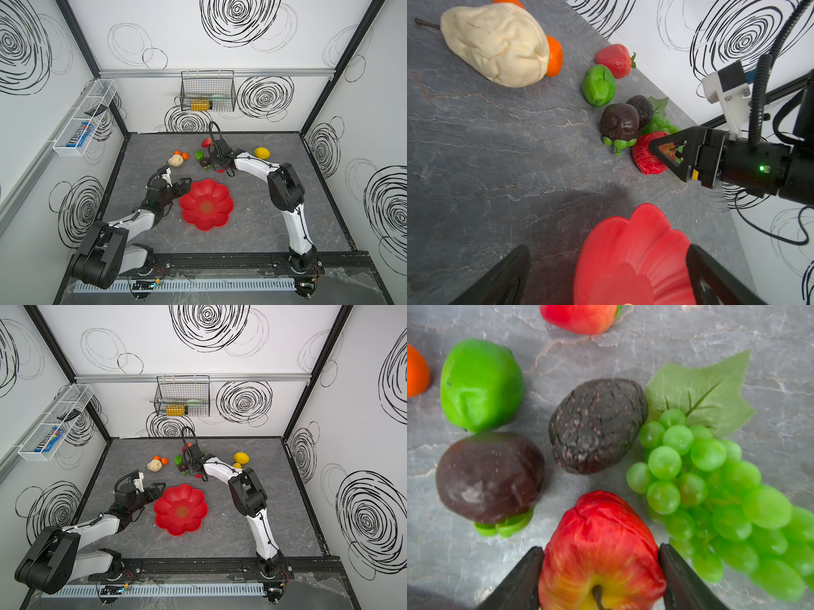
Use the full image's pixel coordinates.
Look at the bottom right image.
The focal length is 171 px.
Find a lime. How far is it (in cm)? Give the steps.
Location: (480, 383)
Edge pixels: (467, 430), (495, 344)
Size in pixels = √((495 - 467)² + (430 - 344)²) = 90 px
Real size ≈ 6.0 cm
Depth = focal length · real size / size in pixels = 171 · 6.0 / 90 = 11.4 cm
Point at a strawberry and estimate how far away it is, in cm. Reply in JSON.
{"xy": [580, 316], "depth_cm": 13.5}
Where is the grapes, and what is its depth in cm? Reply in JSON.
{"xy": [704, 477], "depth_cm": 10.3}
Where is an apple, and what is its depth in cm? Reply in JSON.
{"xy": [599, 524], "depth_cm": 8.4}
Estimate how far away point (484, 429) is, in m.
0.126
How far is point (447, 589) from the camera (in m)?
0.137
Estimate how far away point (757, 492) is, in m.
0.085
